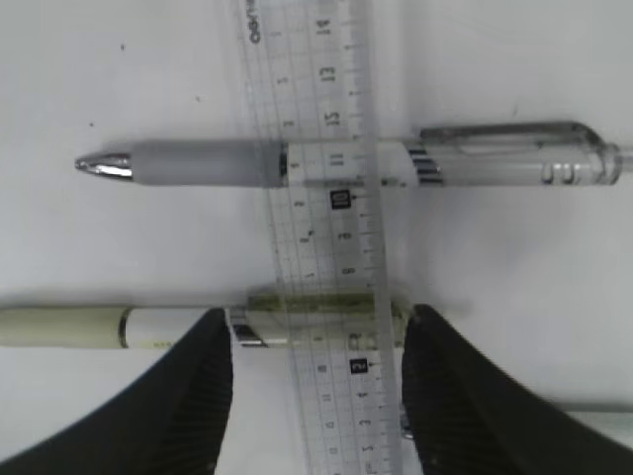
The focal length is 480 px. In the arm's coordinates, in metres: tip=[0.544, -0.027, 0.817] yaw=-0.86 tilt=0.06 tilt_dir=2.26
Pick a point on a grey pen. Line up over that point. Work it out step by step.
Grey pen: pixel (541, 152)
Spot straight below the gripper: (316, 286)
Offset right in the image: about 0.055 m
Offset up in the image: about 0.038 m
Image right, in the arm's axes = (cos(yaw), sin(yaw)) = (cos(-0.86), sin(-0.86)) = (0.652, -0.758)
Image up, in the arm's axes = (-sin(yaw), cos(yaw)) = (0.758, 0.652)
Move = offset right * image right + offset up * image up = 0.055 * (0.652, -0.758) + 0.038 * (0.758, 0.652) = (0.065, -0.017) m
New position = tip + move = (0.544, -0.027) + (0.065, -0.017) = (0.609, -0.044) m
Length of the move = sqrt(0.065^2 + (-0.017)^2) = 0.067 m
Lined up before moving (within 0.02 m)? 0.067 >= 0.02, so no
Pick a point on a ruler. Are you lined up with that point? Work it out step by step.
Ruler: pixel (304, 51)
Spot straight below the gripper: (316, 286)
Offset right in the image: about -0.004 m
Offset up in the image: about 0.061 m
Image right, in the arm's axes = (cos(yaw), sin(yaw)) = (cos(-0.86), sin(-0.86)) = (0.652, -0.758)
Image up, in the arm's axes = (-sin(yaw), cos(yaw)) = (0.758, 0.652)
Move = offset right * image right + offset up * image up = -0.004 * (0.652, -0.758) + 0.061 * (0.758, 0.652) = (0.044, 0.043) m
New position = tip + move = (0.544, -0.027) + (0.044, 0.043) = (0.588, 0.016) m
Length of the move = sqrt(0.044^2 + 0.043^2) = 0.062 m
Lined up (within 0.02 m)? 0.062 >= 0.02, so no
